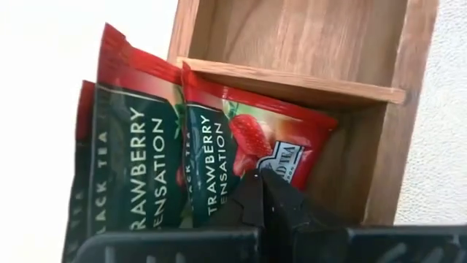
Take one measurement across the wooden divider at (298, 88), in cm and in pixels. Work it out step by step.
Physical size: about 7.5 cm
Edge pixels: (198, 74), (399, 104)
Size in pixels = sqrt((399 - 198)^2 + (104 - 74)^2) = 203 px
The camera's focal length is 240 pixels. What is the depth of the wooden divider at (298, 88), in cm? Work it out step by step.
Depth = focal length * physical size / size in pixels = 240 * 7.5 / 203 = 8.9 cm
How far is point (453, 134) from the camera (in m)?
0.10
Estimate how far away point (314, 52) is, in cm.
11.7
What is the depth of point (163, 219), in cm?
8.4
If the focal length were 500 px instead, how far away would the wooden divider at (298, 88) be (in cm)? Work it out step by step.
Depth = focal length * physical size / size in pixels = 500 * 7.5 / 203 = 18.5 cm
